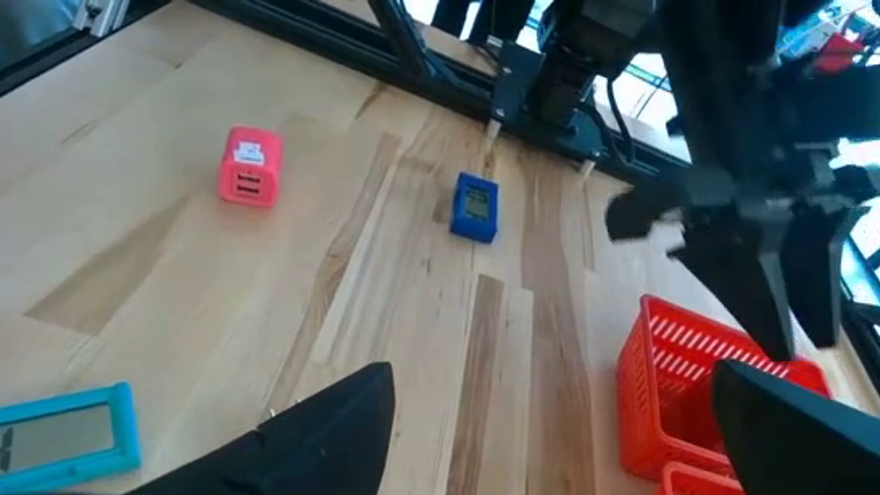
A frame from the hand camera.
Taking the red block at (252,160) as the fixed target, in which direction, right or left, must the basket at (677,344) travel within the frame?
left
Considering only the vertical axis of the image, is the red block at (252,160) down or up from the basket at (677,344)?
up
